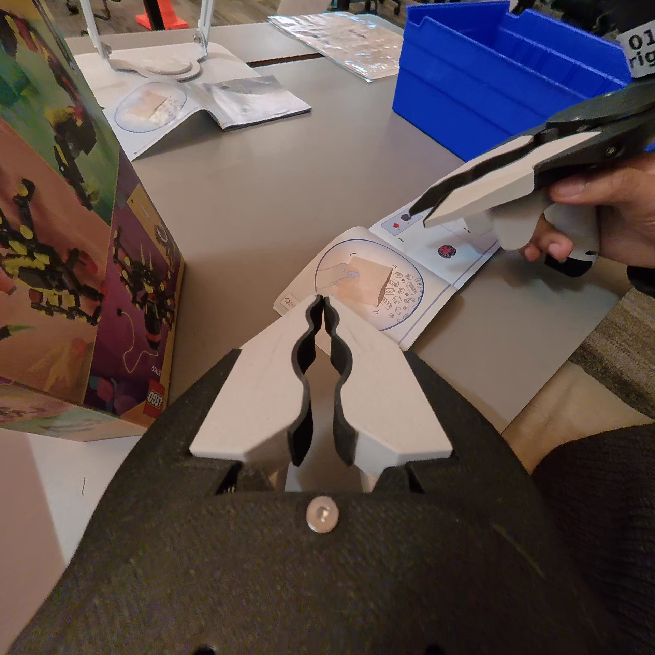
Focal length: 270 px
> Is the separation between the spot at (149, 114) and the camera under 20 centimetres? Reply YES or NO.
NO
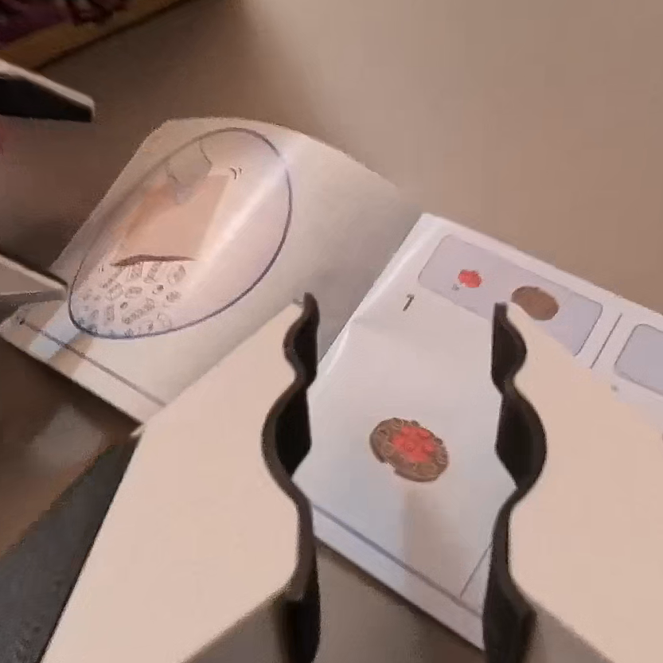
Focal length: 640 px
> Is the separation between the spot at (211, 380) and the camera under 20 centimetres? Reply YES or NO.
YES
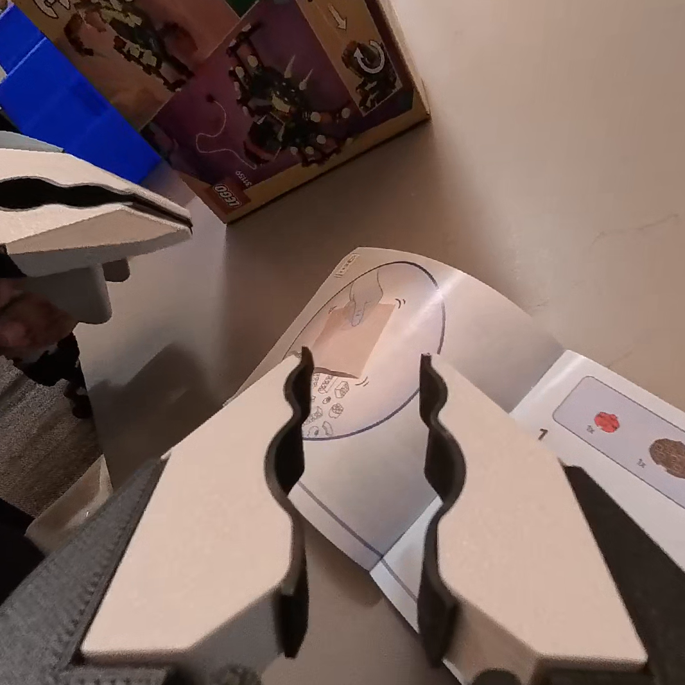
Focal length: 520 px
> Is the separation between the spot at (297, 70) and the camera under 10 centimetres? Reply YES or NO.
NO
